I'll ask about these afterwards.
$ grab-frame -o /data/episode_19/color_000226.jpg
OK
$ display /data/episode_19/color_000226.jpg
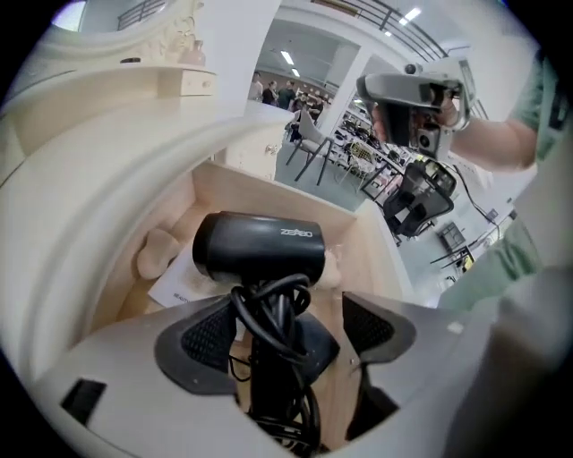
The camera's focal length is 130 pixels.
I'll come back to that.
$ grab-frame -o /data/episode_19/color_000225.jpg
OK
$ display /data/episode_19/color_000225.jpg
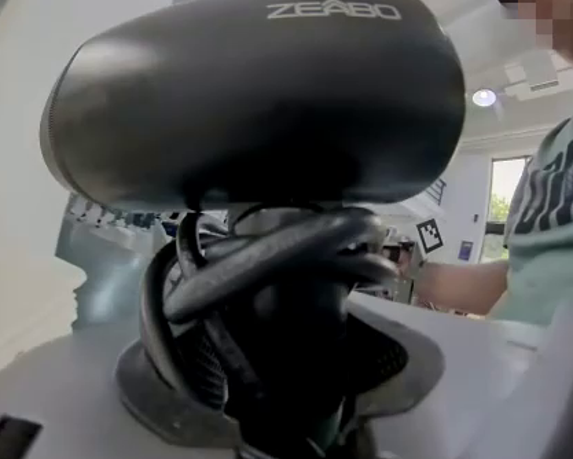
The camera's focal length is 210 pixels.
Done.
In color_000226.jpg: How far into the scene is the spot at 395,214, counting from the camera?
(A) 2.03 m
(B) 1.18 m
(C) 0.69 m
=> B
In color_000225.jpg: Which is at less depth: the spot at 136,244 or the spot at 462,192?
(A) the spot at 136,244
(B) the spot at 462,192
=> A
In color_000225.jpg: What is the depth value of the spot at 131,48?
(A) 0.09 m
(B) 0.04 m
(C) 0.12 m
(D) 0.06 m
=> B
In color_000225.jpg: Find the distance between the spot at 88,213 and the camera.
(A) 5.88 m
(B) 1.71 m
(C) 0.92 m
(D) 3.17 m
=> D
